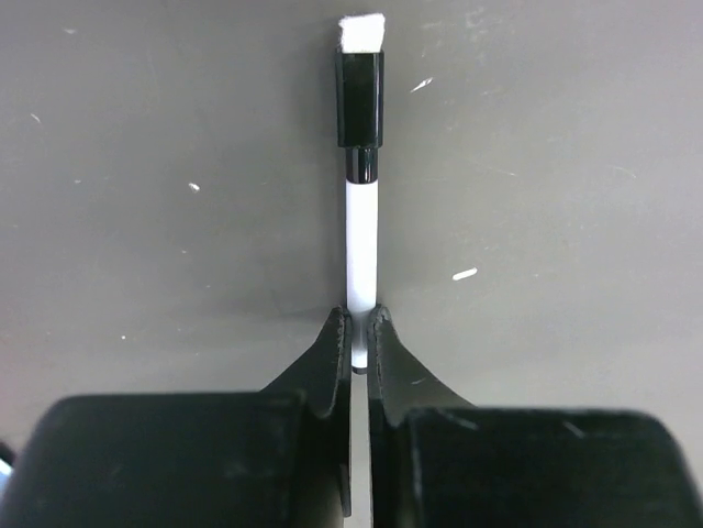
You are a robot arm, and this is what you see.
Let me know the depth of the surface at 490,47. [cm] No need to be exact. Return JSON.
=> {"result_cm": 11}
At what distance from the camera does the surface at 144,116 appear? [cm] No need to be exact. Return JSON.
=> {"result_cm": 12}
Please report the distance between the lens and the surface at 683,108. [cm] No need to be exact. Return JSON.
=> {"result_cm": 12}
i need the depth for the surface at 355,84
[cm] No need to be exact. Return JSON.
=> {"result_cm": 11}
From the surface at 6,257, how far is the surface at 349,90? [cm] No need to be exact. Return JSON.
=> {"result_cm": 12}
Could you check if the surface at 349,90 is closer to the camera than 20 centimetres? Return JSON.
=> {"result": true}
